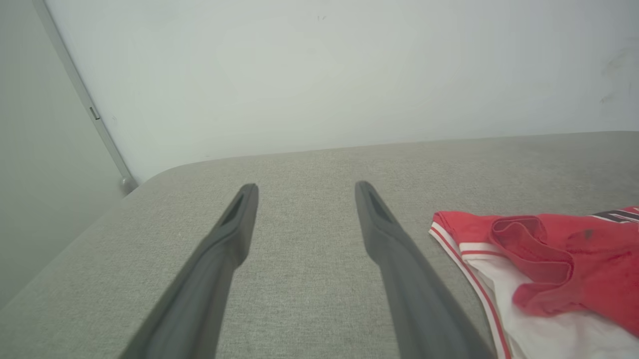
Is the distance from the camera to pixel <380, 243> smaller than the distance from the camera to pixel <341, 257>?
1) Yes 2) No
1
Is the distance from the camera to pixel <188, 101> smaller than the distance from the camera to pixel <326, 153>?
1) Yes 2) No
2
Is the distance from the camera to pixel <337, 169> smaller than the distance from the camera to pixel <196, 126>?
1) No 2) Yes
2
If I'm looking through this camera, how far away is pixel <248, 69>?
1) 62 centimetres 2) 29 centimetres 3) 14 centimetres
1
I need the actual distance from pixel <337, 169> to pixel <196, 126>, not the on-screen one.
1) 24 centimetres 2) 49 centimetres
2
